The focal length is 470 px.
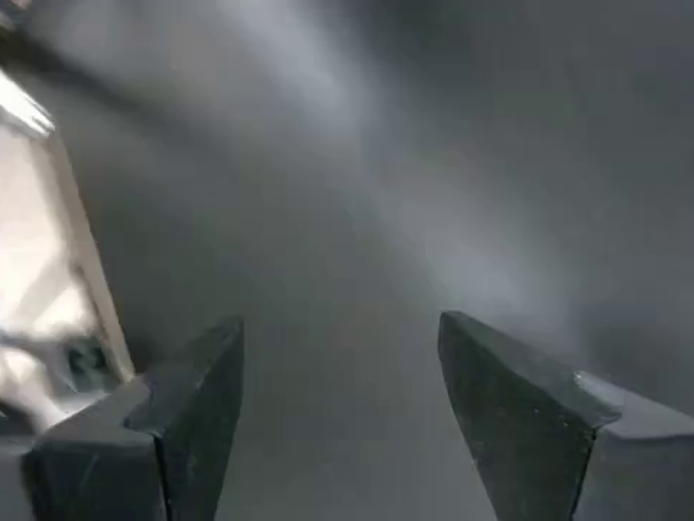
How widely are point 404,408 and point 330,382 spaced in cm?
4.9

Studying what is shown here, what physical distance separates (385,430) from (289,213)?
0.154 m

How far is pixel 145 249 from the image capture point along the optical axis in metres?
0.401

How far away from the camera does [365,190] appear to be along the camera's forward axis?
299mm

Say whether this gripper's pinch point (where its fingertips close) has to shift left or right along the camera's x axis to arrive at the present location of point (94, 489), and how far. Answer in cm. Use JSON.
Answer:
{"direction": "left", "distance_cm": 2.3}

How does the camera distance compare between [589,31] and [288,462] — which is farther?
[288,462]

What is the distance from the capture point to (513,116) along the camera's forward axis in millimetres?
260

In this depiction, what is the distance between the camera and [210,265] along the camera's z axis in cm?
35.7

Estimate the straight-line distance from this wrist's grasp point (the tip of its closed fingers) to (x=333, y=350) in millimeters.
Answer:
186

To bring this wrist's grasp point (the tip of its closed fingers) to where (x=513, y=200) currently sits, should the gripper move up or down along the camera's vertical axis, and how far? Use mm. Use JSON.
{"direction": "up", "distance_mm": 49}

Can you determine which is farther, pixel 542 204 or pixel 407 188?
pixel 407 188

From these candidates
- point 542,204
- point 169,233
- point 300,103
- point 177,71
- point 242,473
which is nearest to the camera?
point 542,204

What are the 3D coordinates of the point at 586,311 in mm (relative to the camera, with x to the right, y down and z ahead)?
(110, 24, 227)

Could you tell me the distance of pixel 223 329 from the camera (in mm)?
92

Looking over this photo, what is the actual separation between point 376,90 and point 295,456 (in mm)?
239

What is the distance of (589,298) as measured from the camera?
0.228 m

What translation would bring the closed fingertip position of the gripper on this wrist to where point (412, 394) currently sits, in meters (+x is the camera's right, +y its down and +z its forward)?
(0.034, 0.055, 0.151)

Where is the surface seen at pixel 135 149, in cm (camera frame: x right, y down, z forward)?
(-20.4, -10.7, 43.5)

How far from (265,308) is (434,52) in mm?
197

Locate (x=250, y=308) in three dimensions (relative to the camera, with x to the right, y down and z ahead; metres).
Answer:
(-0.069, 0.034, 0.330)

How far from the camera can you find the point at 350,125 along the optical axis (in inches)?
12.30

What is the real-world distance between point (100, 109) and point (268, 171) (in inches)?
10.54

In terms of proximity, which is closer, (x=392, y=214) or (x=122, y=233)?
(x=392, y=214)

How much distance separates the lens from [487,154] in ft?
0.865

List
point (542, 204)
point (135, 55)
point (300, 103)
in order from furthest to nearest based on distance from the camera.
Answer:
point (135, 55) > point (300, 103) > point (542, 204)

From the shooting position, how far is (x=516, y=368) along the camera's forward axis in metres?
0.081

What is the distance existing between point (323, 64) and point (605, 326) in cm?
24.3
